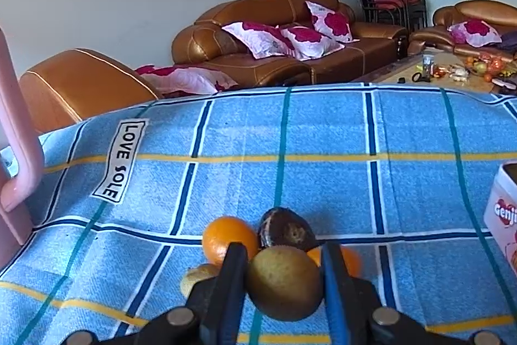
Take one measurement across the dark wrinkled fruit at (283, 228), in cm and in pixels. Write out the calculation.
Actual size ~ 3.5 cm
Opposite edges: (259, 226), (312, 231)
Apparent size = sqrt((312 - 259)**2 + (231 - 226)**2) = 53 px
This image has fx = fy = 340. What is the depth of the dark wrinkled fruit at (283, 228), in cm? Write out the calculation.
Distance = focal length * actual size / apparent size = 340 * 3.5 / 53 = 22.5 cm
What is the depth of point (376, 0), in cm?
334.9
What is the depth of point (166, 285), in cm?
20.5
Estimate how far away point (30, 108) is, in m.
1.08
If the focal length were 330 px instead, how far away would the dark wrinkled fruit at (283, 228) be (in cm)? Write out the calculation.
Distance = focal length * actual size / apparent size = 330 * 3.5 / 53 = 21.8 cm
